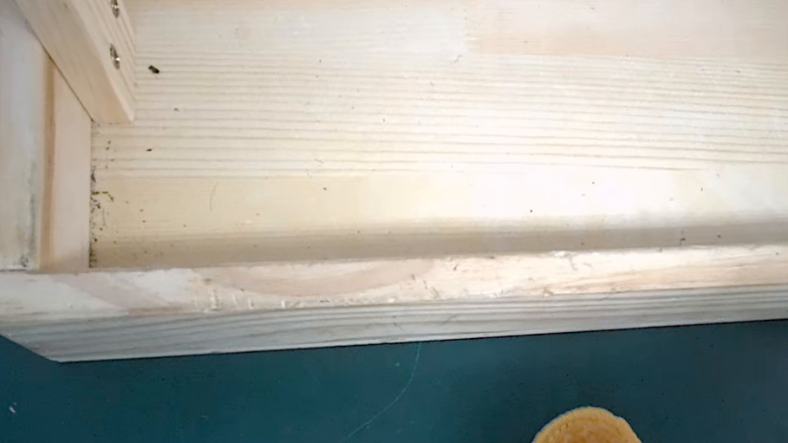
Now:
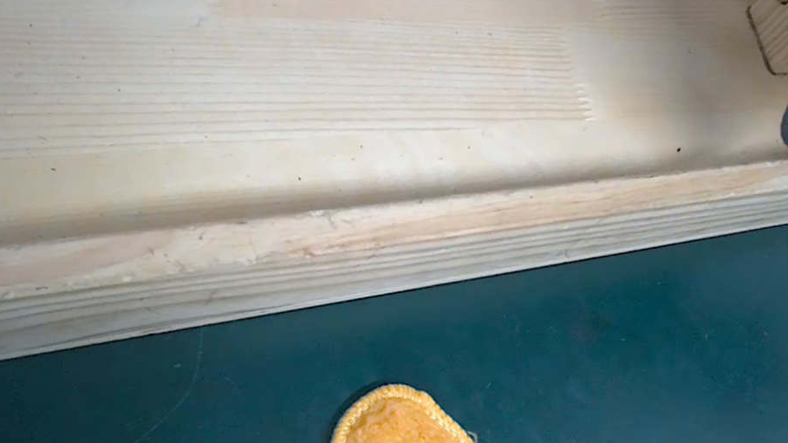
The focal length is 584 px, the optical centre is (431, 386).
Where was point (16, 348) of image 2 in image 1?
[284, 342]
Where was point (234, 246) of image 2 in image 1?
[481, 278]
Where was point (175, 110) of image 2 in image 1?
[428, 139]
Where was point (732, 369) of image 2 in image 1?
out of view
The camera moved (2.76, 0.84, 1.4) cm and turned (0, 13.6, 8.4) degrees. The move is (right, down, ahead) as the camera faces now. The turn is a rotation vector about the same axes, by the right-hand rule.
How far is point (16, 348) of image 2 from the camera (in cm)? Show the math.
In image 1: (284, 342)
Lens distortion: small
With the camera's turn undone = (284, 342) rotated by (0, -13.6, -8.4) degrees = (119, 373)
Shift in x = 119 - 16 = 103 px
Pixels from centre = 119 - 431 = -312 px
Depth = (focal length × move right - pixels from centre × move ahead) / shift = (584 × 2.76 - (-312) × 1.4) / 103 = (1611.84 - (-436.8)) / 103 = 2048.64 / 103 = 19.9 cm
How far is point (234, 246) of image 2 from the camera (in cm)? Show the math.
In image 1: (481, 278)
Lens distortion: small, but non-square pixels can throw off triangulation
Estimated depth ≈ 19.1 cm
